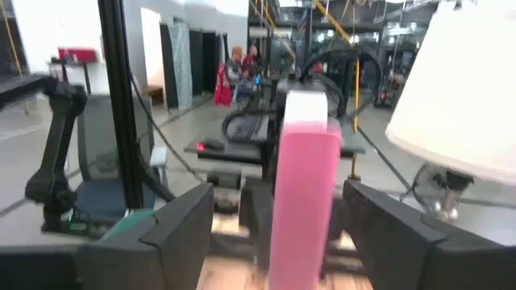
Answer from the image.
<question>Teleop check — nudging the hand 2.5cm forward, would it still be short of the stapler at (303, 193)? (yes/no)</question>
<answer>No.</answer>
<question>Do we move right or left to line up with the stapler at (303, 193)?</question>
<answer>Right.</answer>
